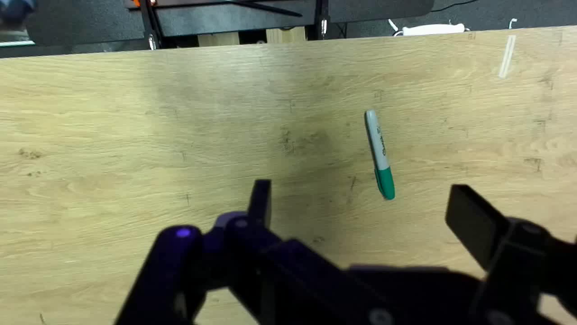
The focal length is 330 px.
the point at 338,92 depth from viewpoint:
17.7in
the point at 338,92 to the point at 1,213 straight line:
18.9in
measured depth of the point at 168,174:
17.9in
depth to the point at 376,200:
19.8in
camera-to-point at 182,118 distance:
17.2in
